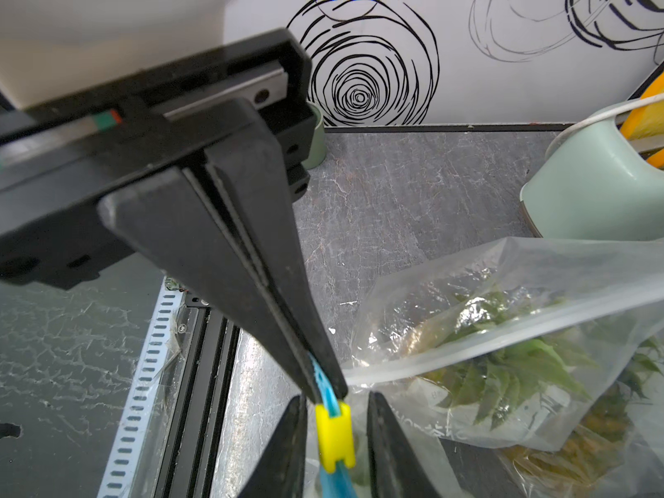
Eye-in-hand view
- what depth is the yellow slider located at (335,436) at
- About 7.6cm.
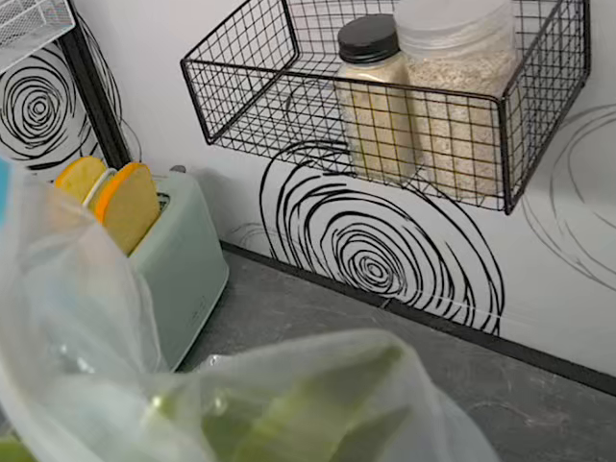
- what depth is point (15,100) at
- About 85.6cm.
